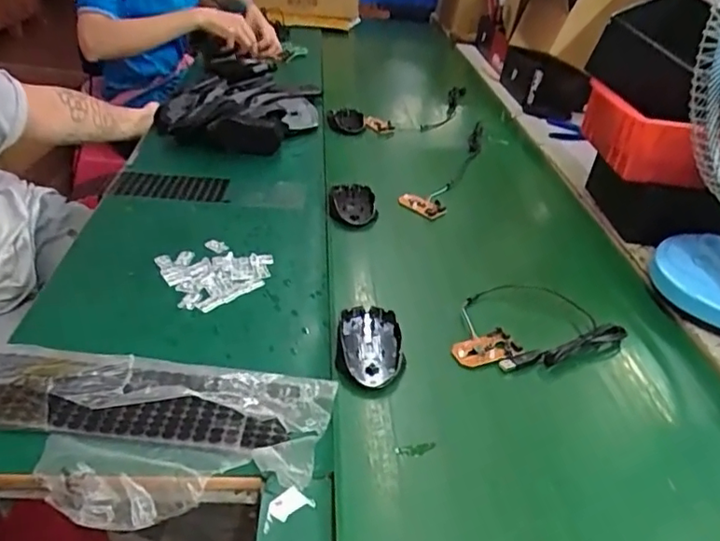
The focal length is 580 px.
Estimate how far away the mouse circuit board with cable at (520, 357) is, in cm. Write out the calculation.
Opposite edges: (452, 345), (621, 345)
True span ≈ 18.2 cm
Apparent span = 621 - 452 = 169 px
Distance from the camera = focal length × true span / apparent span = 580 × 18.2 / 169 = 62.5 cm
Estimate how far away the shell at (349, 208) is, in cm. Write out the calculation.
Opposite edges: (328, 206), (375, 206)
True span ≈ 6.7 cm
Apparent span = 375 - 328 = 47 px
Distance from the camera = focal length × true span / apparent span = 580 × 6.7 / 47 = 82.7 cm
